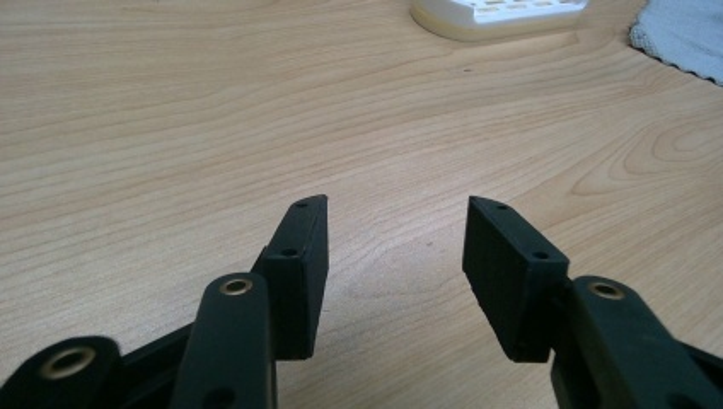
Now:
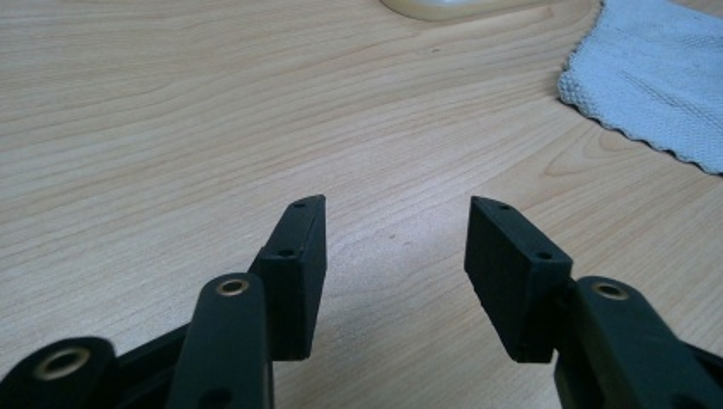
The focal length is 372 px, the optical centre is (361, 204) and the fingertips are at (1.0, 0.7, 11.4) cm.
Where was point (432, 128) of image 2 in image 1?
[465, 144]
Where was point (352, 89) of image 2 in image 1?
[389, 103]
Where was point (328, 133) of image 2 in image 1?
[368, 144]
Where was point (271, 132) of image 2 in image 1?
[316, 140]
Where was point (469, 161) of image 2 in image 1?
[500, 176]
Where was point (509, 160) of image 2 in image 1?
[537, 178]
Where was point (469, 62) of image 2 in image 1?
[499, 82]
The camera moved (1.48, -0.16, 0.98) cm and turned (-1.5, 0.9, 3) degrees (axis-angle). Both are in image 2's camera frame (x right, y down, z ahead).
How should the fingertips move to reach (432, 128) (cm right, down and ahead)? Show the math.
Same point in image 1: (465, 144)
Lens distortion: small
Without the rotation = (465, 144) rotated by (1.5, -0.9, -3) degrees = (456, 129)
Disparity in x = 456 - 432 = 24 px
Pixels from centre = 456 - 361 = 95 px
Depth = (focal length · move right - pixels from centre · move ahead) / disparity = (372 · 1.48 - 95 · 0.98) / 24 = (550.56 - 93.1) / 24 = 457.46 / 24 = 19.1 cm
Right of the camera = (x - centre x) · depth / focal length = (432 - 361) · 19.1 / 372 = 3.6 cm
Down from the camera = (y - centre y) · depth / focal length = (128 - 204) · 19.1 / 372 = -3.9 cm
Offset = (right, down, depth) - fingertips = (3.6, -3.9, 19.1) - (1.0, 0.7, 11.4) = (2.6, -4.6, 7.7) cm
Between the fingers? no
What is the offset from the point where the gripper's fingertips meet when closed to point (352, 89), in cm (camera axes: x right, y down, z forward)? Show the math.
Same point in image 1: (389, 103)
Lens distortion: small
Without the rotation = (389, 103) rotated by (1.5, -0.9, -3) degrees = (378, 91)
Disparity in x = 378 - 352 = 26 px
Pixels from centre = 378 - 361 = 17 px
Depth = (focal length · move right - pixels from centre · move ahead) / disparity = (372 · 1.48 - 17 · 0.98) / 26 = (550.56 - 16.66) / 26 = 533.9 / 26 = 20.5 cm
Right of the camera = (x - centre x) · depth / focal length = (352 - 361) · 20.5 / 372 = -0.5 cm
Down from the camera = (y - centre y) · depth / focal length = (89 - 204) · 20.5 / 372 = -6.3 cm
Offset = (right, down, depth) - fingertips = (-0.5, -6.3, 20.5) - (1.0, 0.7, 11.4) = (-1.5, -7.0, 9.1) cm
Between the fingers? no
